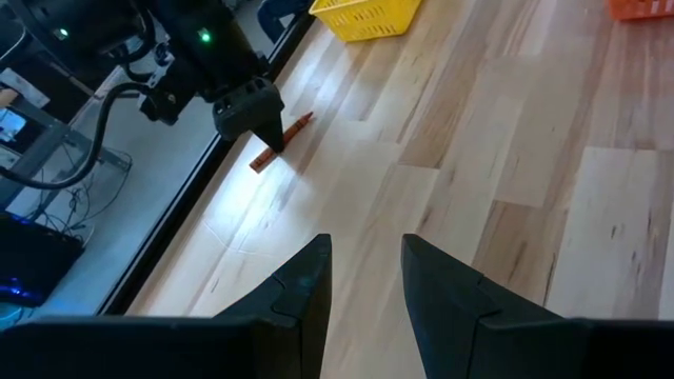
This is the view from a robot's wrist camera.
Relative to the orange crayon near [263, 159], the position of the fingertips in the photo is lower.
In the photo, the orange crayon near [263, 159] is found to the left of the gripper.
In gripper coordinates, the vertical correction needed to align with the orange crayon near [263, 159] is 40 millimetres down.
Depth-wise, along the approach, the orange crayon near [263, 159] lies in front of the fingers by 273 millimetres.
